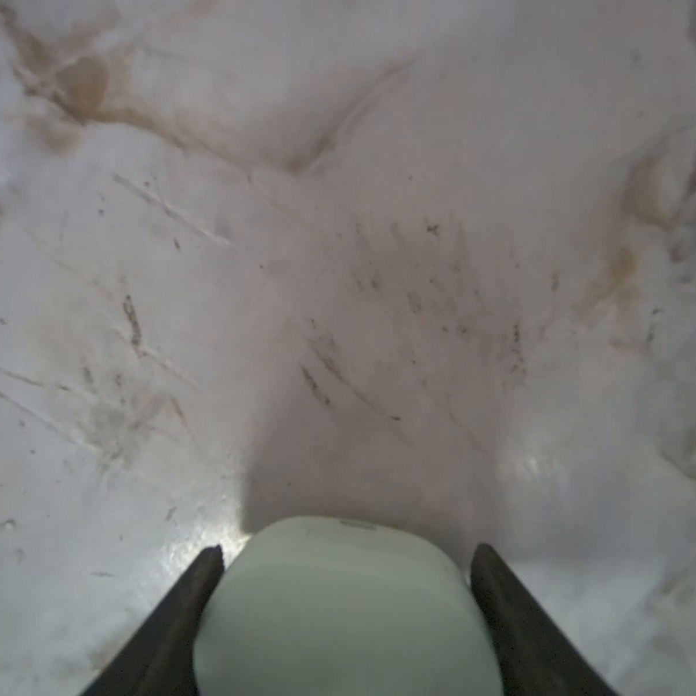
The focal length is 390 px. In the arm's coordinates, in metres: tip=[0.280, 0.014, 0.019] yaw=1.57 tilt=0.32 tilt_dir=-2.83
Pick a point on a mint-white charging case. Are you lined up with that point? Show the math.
Mint-white charging case: pixel (343, 609)
Going straight down, the gripper lands at: (350, 567)
Offset right in the image ≈ 0.000 m
Offset up in the image ≈ 0.010 m (as if seen from straight overhead; perspective puts the point's pixel below the landing spot)
Image right, in the arm's axes = (cos(yaw), sin(yaw)) = (cos(1.57), sin(1.57)) = (0.001, 1.000)
Image up, in the arm's axes = (-sin(yaw), cos(yaw)) = (-1.000, 0.001)
Move = offset right × image right + offset up × image up = 0.000 × (0.001, 1.000) + 0.010 × (-1.000, 0.001) = (-0.010, 0.000) m
New position = tip + move = (0.280, 0.014) + (-0.010, 0.000) = (0.270, 0.014) m
Length of the move = √((-0.010)² + 0.000²) = 0.010 m
Lined up (within 0.02 m)? 0.010 < 0.02, so yes
